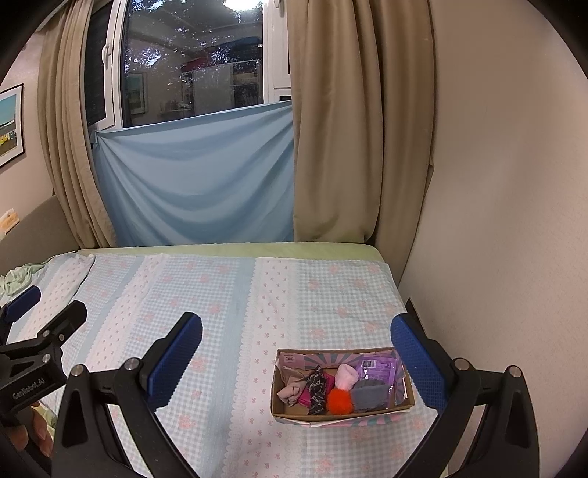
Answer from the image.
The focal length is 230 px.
Find a checked bedspread and give the pixel.
x=228, y=294
Tell me the distance from the viewpoint to the surface at x=209, y=235.
Somewhere near 1.212 m.
Locate the purple packet and estimate the distance from the camera (m).
x=379, y=368, 0.483 m
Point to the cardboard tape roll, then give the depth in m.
I can't spot any cardboard tape roll.
